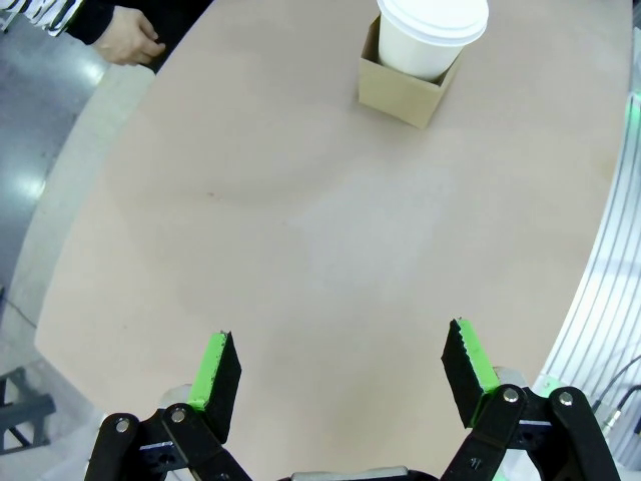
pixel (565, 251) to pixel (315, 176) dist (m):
0.305
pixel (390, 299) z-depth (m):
0.372
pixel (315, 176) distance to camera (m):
0.392
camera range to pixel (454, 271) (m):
0.369
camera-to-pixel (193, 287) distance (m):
0.392
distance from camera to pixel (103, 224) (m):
0.411
